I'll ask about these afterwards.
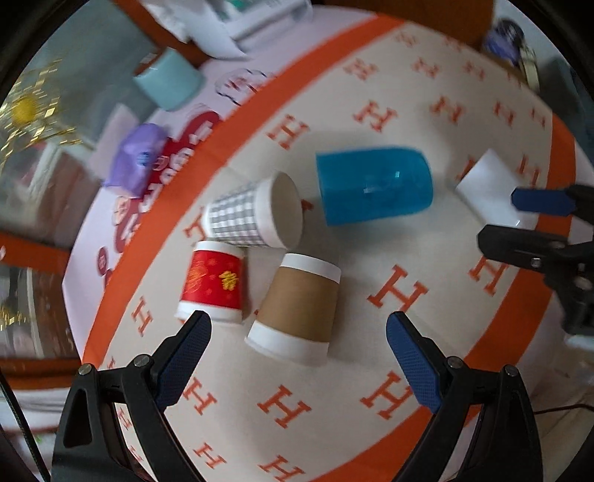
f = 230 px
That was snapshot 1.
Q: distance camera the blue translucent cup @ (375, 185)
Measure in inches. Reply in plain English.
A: The depth is 6.9 inches.
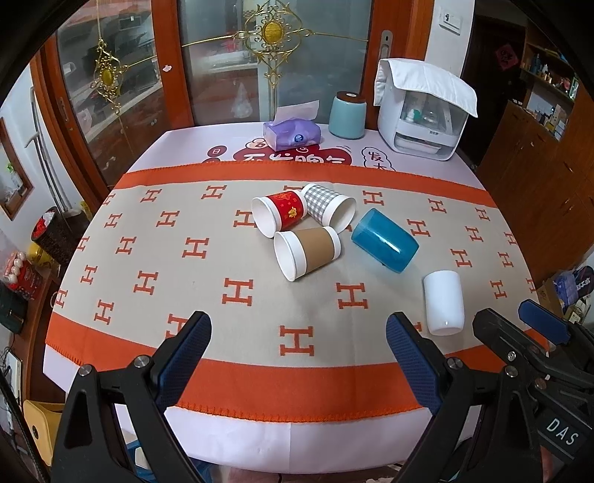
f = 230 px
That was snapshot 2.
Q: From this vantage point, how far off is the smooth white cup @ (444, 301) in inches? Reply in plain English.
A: Roughly 10.8 inches.
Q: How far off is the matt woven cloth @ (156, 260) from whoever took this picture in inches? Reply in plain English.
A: 14.0 inches or so.
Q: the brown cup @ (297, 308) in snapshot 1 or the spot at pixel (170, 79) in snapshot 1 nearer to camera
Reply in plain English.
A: The brown cup @ (297, 308) in snapshot 1 is closer.
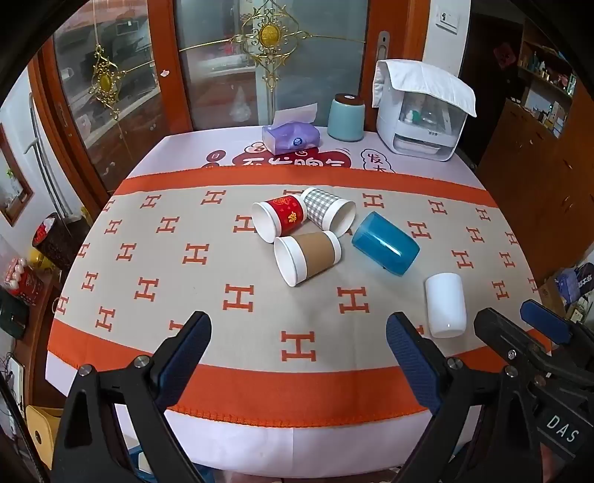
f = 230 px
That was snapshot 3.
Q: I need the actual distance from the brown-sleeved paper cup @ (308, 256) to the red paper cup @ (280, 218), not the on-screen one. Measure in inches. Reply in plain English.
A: 3.2 inches
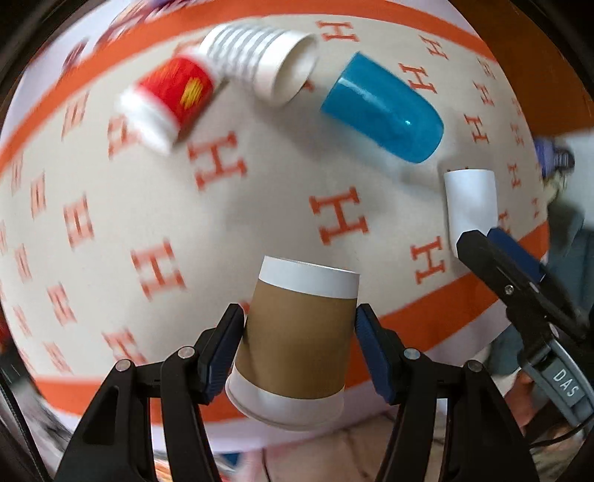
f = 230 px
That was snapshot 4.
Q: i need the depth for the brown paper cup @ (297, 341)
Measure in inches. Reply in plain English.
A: It's about 3.7 inches away.
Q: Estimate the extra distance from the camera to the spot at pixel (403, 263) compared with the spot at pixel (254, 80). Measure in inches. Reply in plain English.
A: The spot at pixel (403, 263) is farther by 3.0 inches.
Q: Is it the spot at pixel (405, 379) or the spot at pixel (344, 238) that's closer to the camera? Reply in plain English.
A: It looks like the spot at pixel (405, 379) is nearer.
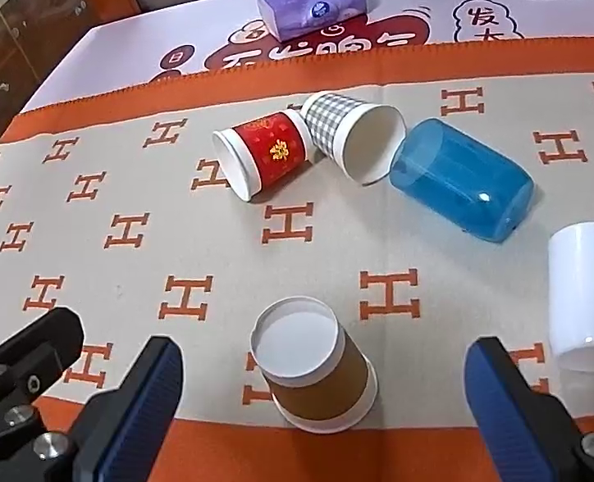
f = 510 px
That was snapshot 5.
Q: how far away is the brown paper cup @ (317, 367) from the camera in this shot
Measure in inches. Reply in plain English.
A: 10.5 inches, roughly.
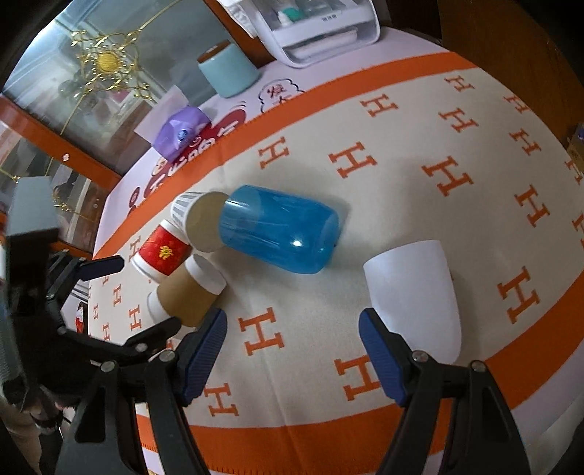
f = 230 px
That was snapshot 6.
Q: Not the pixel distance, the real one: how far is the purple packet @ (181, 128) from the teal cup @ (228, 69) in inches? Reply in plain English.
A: Best guess: 6.6 inches.
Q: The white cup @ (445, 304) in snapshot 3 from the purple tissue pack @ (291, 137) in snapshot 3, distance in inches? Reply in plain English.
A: I get 20.0 inches.
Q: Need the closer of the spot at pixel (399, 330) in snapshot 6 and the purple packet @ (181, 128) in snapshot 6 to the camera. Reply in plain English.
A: The spot at pixel (399, 330) in snapshot 6, I think.
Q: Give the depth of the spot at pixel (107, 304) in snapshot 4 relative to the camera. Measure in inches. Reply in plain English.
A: That's 6.7 inches.
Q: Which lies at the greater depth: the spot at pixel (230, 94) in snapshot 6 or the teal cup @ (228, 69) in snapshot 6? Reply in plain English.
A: The spot at pixel (230, 94) in snapshot 6 is further.
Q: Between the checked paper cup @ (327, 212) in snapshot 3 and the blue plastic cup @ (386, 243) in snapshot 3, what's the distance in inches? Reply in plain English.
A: ~4.1 inches
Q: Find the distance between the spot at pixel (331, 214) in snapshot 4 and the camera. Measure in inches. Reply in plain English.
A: About 7.7 inches from the camera.
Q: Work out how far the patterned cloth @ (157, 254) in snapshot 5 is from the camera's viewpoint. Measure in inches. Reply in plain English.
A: About 18.1 inches from the camera.
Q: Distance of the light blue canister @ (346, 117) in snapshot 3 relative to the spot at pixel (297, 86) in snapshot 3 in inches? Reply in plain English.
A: I get 8.7 inches.
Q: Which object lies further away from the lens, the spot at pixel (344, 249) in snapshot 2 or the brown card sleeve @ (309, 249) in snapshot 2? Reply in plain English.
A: My answer is the spot at pixel (344, 249) in snapshot 2.
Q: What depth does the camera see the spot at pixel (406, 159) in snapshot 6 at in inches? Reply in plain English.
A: 8.4 inches.
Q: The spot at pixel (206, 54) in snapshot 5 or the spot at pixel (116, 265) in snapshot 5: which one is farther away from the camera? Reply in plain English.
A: The spot at pixel (206, 54) in snapshot 5 is more distant.
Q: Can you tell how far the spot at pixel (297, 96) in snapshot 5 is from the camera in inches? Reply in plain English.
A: It's 21.9 inches away.
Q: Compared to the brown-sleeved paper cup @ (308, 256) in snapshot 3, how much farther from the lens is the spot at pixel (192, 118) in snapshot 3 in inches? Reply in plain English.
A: Close to 14.2 inches.
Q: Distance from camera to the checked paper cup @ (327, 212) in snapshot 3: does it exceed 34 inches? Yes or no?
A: No
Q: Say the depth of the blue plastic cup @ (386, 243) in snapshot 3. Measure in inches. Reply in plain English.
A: About 13.0 inches from the camera.
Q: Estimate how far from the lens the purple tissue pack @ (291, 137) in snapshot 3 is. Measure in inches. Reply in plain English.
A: Its depth is about 21.1 inches.
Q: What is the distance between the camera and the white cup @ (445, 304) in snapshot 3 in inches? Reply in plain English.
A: That's 10.7 inches.
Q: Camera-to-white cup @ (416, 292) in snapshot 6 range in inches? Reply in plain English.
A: Maybe 5.0 inches.
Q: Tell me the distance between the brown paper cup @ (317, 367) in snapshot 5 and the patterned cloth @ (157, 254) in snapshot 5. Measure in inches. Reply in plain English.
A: They're about 9.6 inches apart.
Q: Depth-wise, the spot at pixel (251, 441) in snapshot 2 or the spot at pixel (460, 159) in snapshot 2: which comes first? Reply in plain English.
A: The spot at pixel (251, 441) in snapshot 2.
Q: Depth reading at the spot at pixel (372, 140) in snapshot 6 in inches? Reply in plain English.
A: Close to 9.3 inches.
